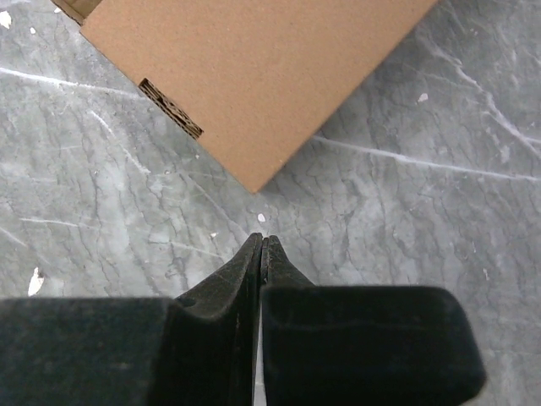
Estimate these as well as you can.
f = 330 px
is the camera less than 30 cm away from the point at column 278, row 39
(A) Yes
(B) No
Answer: A
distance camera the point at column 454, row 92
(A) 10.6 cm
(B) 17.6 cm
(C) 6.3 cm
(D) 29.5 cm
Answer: B
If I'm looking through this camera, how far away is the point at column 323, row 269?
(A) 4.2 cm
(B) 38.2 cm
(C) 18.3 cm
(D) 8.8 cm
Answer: C
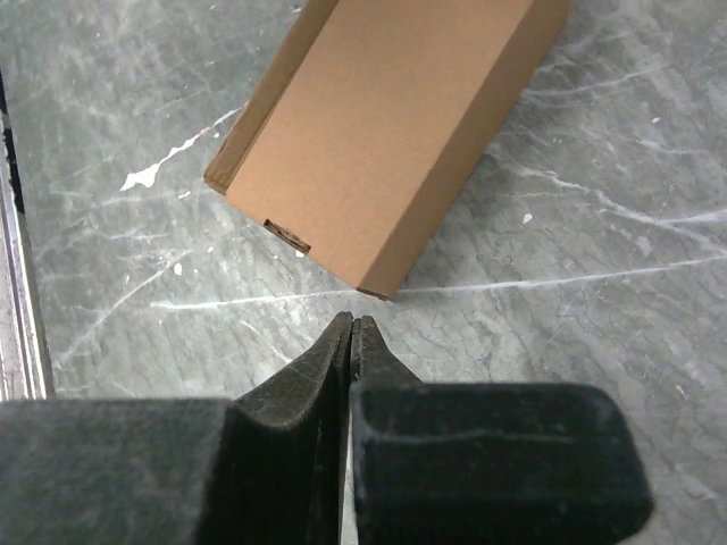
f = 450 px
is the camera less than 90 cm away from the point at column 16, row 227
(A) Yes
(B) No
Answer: A
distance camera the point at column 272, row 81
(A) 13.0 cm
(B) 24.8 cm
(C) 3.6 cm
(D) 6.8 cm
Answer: B
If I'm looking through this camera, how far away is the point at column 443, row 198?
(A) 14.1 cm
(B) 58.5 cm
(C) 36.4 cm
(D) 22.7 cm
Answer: D
